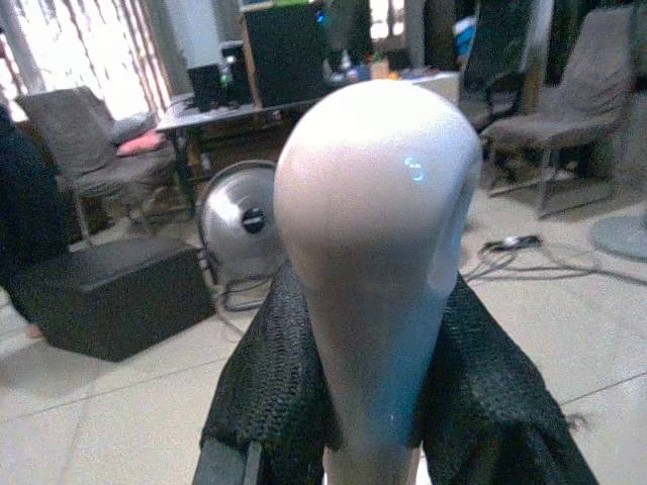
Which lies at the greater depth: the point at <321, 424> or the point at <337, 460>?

The point at <337, 460>

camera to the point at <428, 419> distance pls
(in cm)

7.3 centimeters

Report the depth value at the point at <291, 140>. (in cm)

6.8 centimeters

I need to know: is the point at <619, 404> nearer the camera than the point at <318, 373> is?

No

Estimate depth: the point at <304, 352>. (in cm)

6.1 centimeters

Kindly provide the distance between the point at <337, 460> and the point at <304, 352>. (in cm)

3.4 centimeters

